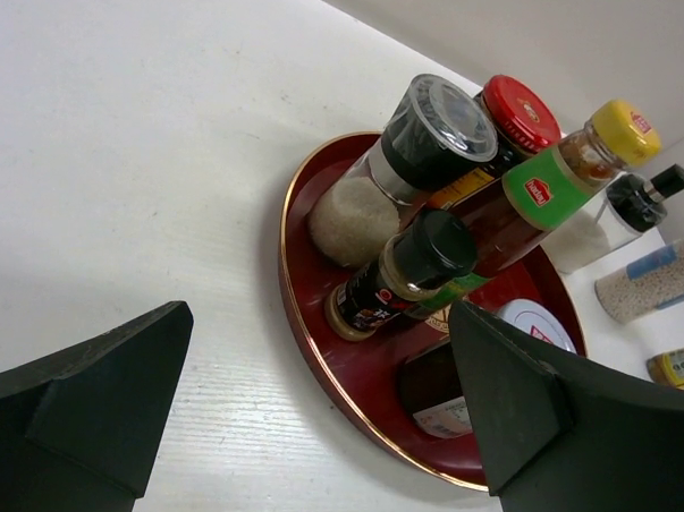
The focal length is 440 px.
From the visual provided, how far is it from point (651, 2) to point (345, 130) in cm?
48.1

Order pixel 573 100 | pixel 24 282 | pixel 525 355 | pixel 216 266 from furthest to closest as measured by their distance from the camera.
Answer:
pixel 573 100
pixel 216 266
pixel 24 282
pixel 525 355

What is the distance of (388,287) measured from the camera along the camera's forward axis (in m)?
0.247

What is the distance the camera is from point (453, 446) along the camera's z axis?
0.296 m

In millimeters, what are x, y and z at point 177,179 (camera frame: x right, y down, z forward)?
(-111, -51, 295)

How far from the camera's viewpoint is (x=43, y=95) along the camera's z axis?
0.900 feet

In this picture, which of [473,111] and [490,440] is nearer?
[490,440]

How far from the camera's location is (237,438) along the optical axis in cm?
23.1

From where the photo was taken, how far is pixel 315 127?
1.309 feet

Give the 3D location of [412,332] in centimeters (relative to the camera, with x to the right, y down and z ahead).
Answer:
(5.2, 5.7, 33.0)

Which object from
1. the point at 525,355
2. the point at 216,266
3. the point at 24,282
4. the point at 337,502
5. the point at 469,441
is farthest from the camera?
the point at 469,441

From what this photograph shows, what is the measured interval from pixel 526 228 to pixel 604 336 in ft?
1.036

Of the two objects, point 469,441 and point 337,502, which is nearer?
point 337,502

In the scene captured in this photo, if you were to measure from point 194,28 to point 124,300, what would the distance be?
0.266 metres

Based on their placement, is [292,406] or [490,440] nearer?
[490,440]

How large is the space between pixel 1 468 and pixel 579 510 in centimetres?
9.3

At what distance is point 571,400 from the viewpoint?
0.074 metres

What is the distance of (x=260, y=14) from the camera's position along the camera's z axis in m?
0.448

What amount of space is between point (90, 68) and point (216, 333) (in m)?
0.209

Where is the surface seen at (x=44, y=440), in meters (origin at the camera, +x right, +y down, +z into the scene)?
(-0.052, 0.033, 0.076)

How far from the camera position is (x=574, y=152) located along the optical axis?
0.716 ft

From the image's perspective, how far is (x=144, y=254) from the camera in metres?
0.256

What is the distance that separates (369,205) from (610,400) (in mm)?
231
